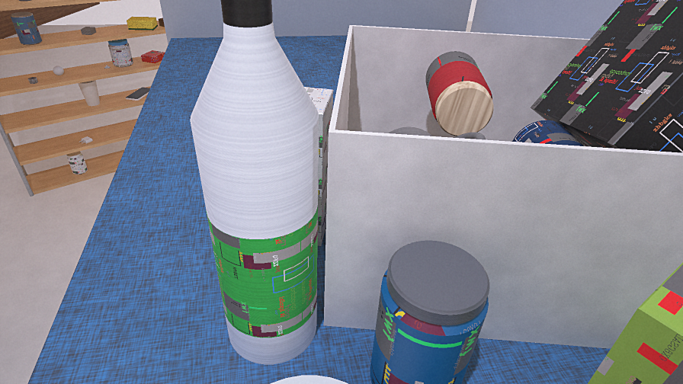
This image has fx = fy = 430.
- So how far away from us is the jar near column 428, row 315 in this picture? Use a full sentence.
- The camera's distance to the jar near column 428, row 315 comes out to 289 millimeters.
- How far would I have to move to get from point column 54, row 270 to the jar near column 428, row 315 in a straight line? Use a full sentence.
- distance from point column 54, row 270 to the jar near column 428, row 315 is roughly 1728 millimeters
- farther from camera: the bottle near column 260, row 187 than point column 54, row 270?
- No.
